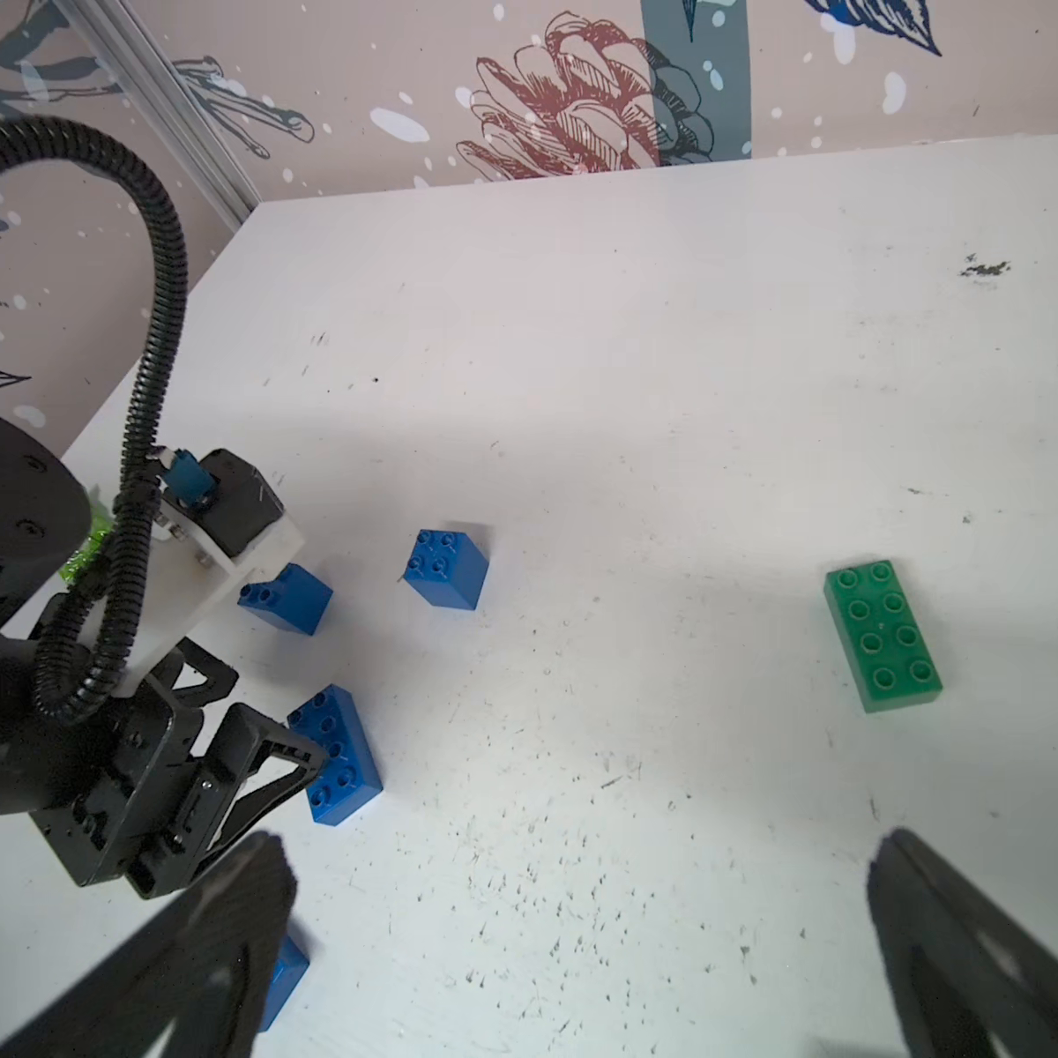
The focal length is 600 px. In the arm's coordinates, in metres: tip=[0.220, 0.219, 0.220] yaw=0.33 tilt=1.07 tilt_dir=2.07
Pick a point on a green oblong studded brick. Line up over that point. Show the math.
Green oblong studded brick: pixel (892, 666)
Spot straight below the gripper: (717, 917)
Error right in the image ≈ 0.092 m
Error up in the image ≈ 0.092 m
Image right, in the arm's axes = (cos(yaw), sin(yaw)) = (cos(0.33), sin(0.33)) = (0.946, 0.324)
Image up, in the arm's axes = (-sin(yaw), cos(yaw)) = (-0.324, 0.946)
Move = error right * image right + error up * image up = 0.092 * (0.946, 0.324) + 0.092 * (-0.324, 0.946) = (0.057, 0.117) m
Goal = tip + move = (0.220, 0.219) + (0.057, 0.117) = (0.277, 0.336) m
Length of the move = sqrt(0.057^2 + 0.117^2) = 0.130 m
Lined up to begin with (within 0.02 m)? 0.130 >= 0.02, so no
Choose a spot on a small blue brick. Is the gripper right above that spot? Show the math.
Small blue brick: pixel (328, 721)
Spot straight below the gripper: (717, 917)
Error right in the image ≈ -0.204 m
Error up in the image ≈ 0.086 m
Image right, in the arm's axes = (cos(yaw), sin(yaw)) = (cos(0.33), sin(0.33)) = (0.946, 0.324)
Image up, in the arm's axes = (-sin(yaw), cos(yaw)) = (-0.324, 0.946)
Move = error right * image right + error up * image up = -0.204 * (0.946, 0.324) + 0.086 * (-0.324, 0.946) = (-0.221, 0.015) m
Goal = tip + move = (0.220, 0.219) + (-0.221, 0.015) = (-0.001, 0.234) m
Length of the move = sqrt((-0.221)^2 + 0.015^2) = 0.222 m
Lined up (within 0.02 m)? 0.222 >= 0.02, so no
